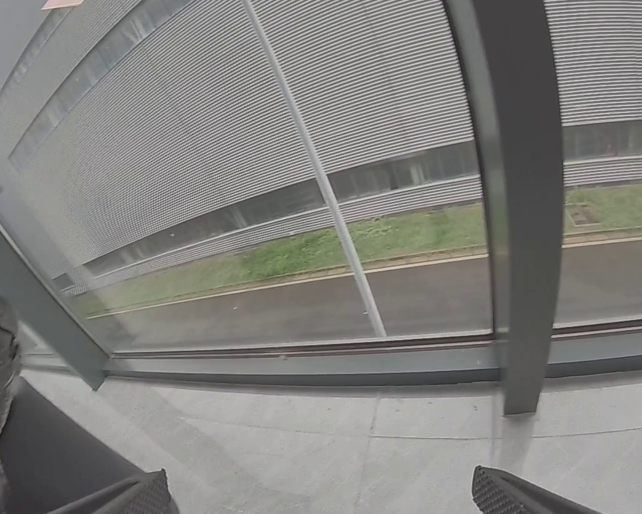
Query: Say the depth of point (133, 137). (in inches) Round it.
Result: 23
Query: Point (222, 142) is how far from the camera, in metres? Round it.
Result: 0.56
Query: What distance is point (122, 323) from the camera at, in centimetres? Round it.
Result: 102
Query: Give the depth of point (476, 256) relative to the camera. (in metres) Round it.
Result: 0.56
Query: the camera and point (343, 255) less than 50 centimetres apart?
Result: no
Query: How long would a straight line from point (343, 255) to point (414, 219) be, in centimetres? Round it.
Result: 16
